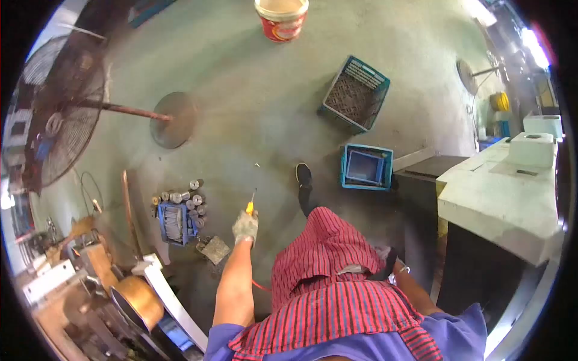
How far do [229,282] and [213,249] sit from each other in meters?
1.012

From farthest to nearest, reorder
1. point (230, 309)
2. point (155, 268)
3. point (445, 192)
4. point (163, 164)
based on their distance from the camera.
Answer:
1. point (163, 164)
2. point (155, 268)
3. point (445, 192)
4. point (230, 309)

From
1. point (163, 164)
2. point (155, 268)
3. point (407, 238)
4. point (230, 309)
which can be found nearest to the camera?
point (230, 309)

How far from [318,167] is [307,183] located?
0.426ft

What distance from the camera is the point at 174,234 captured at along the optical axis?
3.683ft

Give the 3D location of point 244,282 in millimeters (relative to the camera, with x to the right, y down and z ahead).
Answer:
(-90, 221, 367)

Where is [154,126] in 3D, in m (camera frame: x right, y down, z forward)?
(-1.000, -0.437, 1.123)

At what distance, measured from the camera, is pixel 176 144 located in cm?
114.9

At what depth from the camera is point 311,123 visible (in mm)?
1173

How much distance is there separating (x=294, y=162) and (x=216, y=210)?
60.1 cm

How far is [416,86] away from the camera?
1.095 metres

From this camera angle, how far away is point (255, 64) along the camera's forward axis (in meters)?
1.036

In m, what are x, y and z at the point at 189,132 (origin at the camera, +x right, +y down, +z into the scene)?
(-0.656, -0.352, 1.133)

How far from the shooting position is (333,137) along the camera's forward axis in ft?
3.898

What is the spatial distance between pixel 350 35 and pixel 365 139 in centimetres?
81.1

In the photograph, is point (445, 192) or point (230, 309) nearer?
point (230, 309)

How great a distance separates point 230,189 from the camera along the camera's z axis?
1193mm

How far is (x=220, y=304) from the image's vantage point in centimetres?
28.9

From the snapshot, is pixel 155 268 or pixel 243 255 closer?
pixel 243 255

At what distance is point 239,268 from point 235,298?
0.094 m

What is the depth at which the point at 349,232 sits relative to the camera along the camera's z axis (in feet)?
1.847

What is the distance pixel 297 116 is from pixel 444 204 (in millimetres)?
1001
